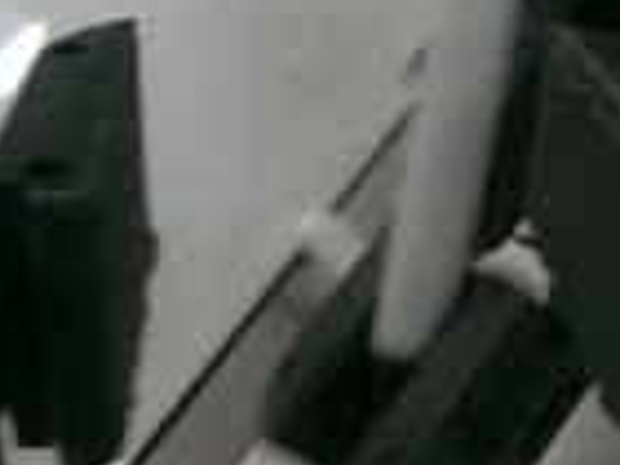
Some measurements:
pixel (205, 46) depth from viewpoint ... 25.2 cm
the marker located at (467, 81) depth from viewpoint ... 12.4 cm
pixel (276, 462) depth from viewpoint ... 24.5 cm
pixel (267, 135) depth from viewpoint ... 25.5 cm
